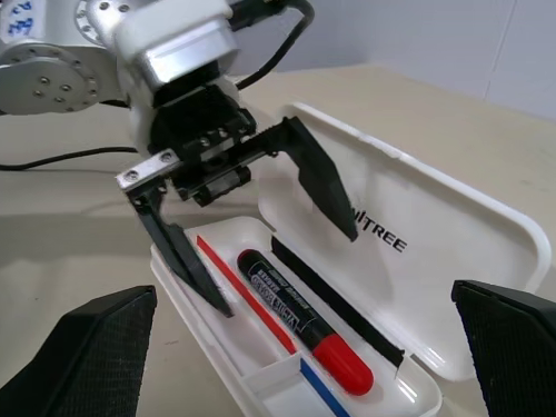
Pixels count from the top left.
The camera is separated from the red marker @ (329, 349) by 9 in.
